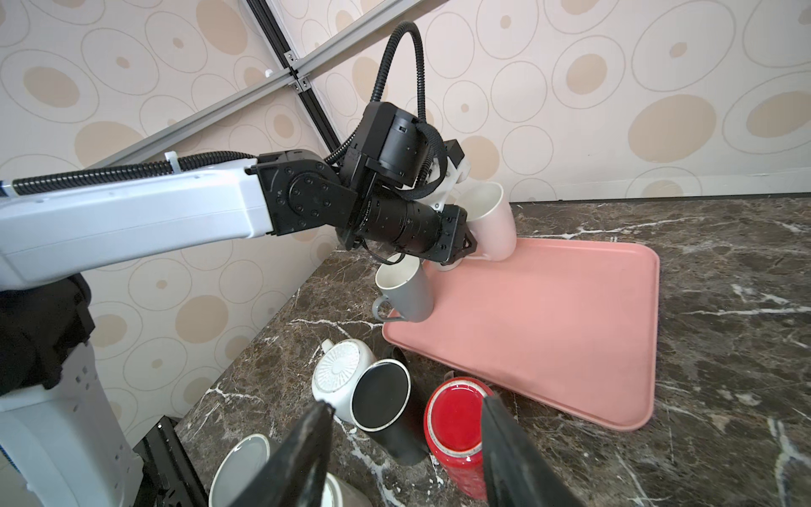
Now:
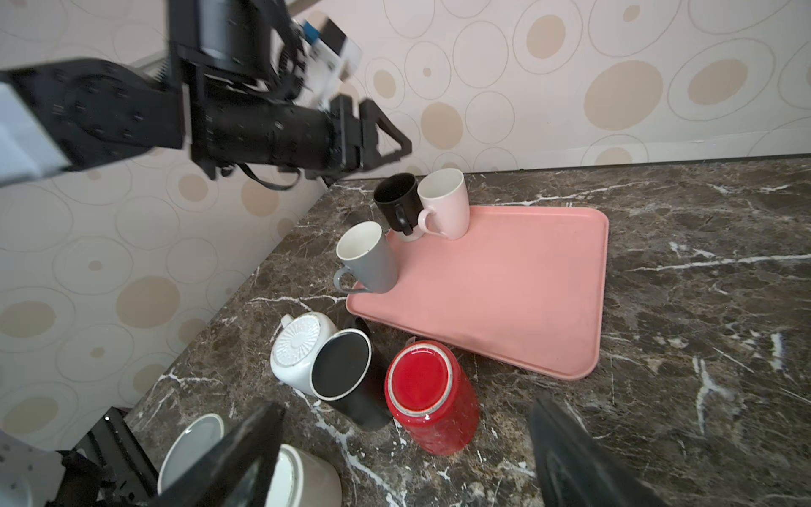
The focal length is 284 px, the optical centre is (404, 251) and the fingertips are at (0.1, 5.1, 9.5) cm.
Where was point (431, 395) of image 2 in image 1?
[471, 436]
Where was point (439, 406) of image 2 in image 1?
[480, 448]
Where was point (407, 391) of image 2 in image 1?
[447, 429]
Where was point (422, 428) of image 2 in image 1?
[462, 470]
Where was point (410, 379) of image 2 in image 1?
[450, 417]
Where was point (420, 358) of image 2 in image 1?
[460, 396]
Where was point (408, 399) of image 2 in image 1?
[448, 437]
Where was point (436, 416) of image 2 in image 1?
[476, 459]
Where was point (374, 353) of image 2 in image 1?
[412, 386]
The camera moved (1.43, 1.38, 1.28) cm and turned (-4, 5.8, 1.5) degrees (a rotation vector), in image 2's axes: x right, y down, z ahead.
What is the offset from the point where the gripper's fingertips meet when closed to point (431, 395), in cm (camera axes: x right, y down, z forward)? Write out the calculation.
Match in image 1: (471, 436)
Lens distortion: small, but non-square pixels can throw off triangulation
Estimated depth ≈ 27.4 cm
Right of the camera ≈ 2.6 cm
Down from the camera ≈ 12.9 cm
From the fingertips = (right, down, depth) - fingertips = (2.6, 12.9, 27.4) - (0.1, 5.1, 9.5) = (2.5, 7.8, 17.9) cm
Would the fingertips close on that exact spot? no
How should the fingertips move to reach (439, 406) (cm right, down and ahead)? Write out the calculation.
Match in image 1: (480, 448)
Lens distortion: small
Without the rotation = (480, 448) rotated by (4, -5.8, -1.5) degrees = (452, 415)
Disparity in x = 452 - 439 = 13 px
Pixels from centre = 452 - 404 = 48 px
Depth = (focal length * move right - pixels from centre * move ahead) / disparity = (284 * 1.43 - 48 * 1.28) / 13 = (406.12 - 61.44) / 13 = 344.68 / 13 = 26.5 cm
Right of the camera ≈ 3.3 cm
Down from the camera ≈ 13.5 cm
From the fingertips = (right, down, depth) - fingertips = (3.3, 13.5, 26.5) - (0.1, 5.1, 9.5) = (3.2, 8.4, 17.0) cm
Would the fingertips close on that exact spot? no
